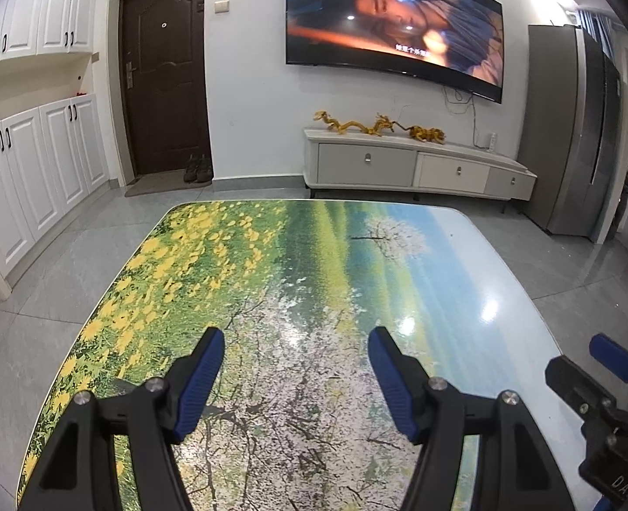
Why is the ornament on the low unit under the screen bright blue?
It isn't blue; the ornament there is golden.

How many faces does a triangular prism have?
A triangular prism has five faces: two triangles and three quadrilaterals.

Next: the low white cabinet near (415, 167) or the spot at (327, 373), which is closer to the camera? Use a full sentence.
Weighing the low white cabinet near (415, 167) against the spot at (327, 373) for camera distance, the nearer is the spot at (327, 373).

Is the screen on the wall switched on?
Yes, it's showing a picture.

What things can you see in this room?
A table, TV, door, shoes, cabinets, fridge and golden ornament.

